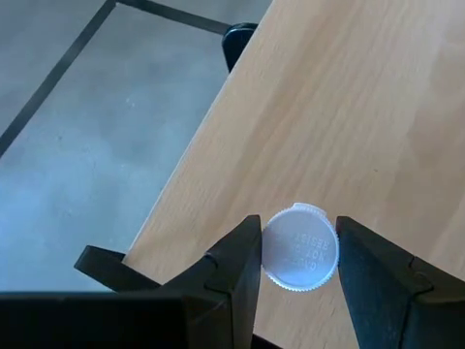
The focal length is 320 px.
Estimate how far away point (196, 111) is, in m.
1.356
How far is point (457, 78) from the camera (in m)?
0.182
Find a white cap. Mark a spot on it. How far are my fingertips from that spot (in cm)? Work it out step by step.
Where the fingertips would meet: at (304, 232), depth ≈ 11.0 cm
White cap: at (298, 248), depth ≈ 9.5 cm
Ahead = object depth − fingertip depth = 9.5 − 11.0 = -1.5 cm
Right of the fingertips ≈ -0.3 cm
Down from the fingertips ≈ 0.3 cm
Distance = √(ahead² + right² + down²) = √((-1.5)² + (-0.3)² + 0.3²) = 1.6 cm
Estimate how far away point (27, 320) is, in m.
0.034
